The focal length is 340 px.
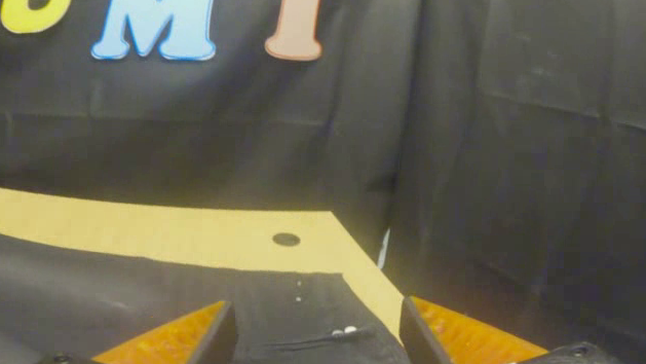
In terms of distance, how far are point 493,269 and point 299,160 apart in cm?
52.9

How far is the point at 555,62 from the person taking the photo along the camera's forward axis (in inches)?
14.59

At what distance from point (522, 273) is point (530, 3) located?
480 millimetres

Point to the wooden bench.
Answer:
[143,227]

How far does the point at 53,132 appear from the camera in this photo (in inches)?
22.73

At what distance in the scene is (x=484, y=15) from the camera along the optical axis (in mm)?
465

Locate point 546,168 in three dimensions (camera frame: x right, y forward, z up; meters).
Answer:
(0.327, 0.401, 0.015)

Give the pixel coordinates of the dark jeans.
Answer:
[91, 299]

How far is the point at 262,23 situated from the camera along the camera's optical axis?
0.663 meters

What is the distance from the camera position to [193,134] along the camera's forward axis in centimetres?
70.3

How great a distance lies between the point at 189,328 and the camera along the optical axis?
4.37 inches

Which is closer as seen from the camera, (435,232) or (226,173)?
(435,232)

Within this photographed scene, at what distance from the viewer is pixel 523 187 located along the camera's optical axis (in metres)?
0.433

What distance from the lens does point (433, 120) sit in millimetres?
584

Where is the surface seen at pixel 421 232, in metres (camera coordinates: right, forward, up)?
(0.187, 0.603, -0.112)

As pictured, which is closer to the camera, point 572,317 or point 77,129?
point 572,317

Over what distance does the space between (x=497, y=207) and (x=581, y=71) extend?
0.271 meters

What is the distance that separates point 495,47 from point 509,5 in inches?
3.65

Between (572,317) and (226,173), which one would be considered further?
(226,173)
